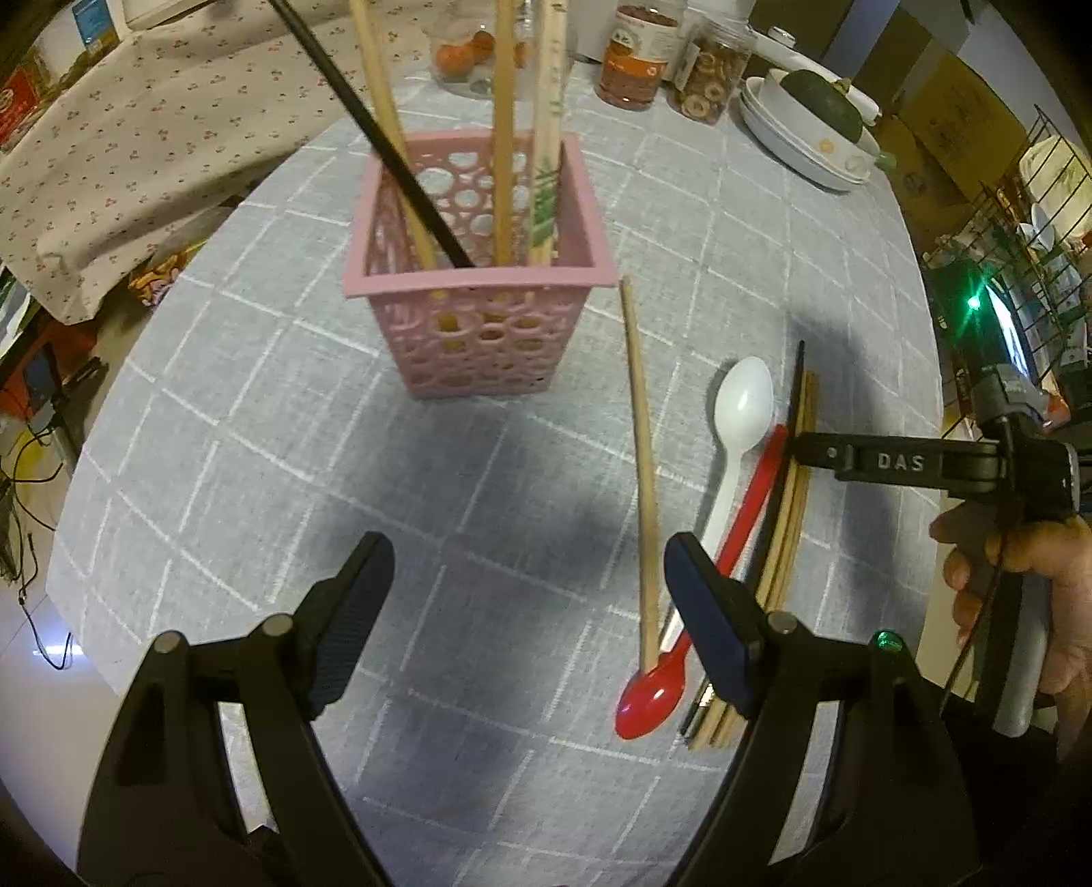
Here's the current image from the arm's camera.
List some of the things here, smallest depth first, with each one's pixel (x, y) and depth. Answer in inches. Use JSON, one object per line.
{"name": "wooden chopstick", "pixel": [549, 109], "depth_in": 4.6}
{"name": "pink plastic basket", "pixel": [484, 329], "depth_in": 5.5}
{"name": "red spoon", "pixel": [647, 701], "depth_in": 6.3}
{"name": "wooden chopstick", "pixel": [648, 510], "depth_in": 7.6}
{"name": "black chopstick", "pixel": [760, 553], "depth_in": 7.6}
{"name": "white spoon", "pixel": [744, 402], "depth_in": 7.9}
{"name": "white plate", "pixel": [781, 142], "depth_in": 11.3}

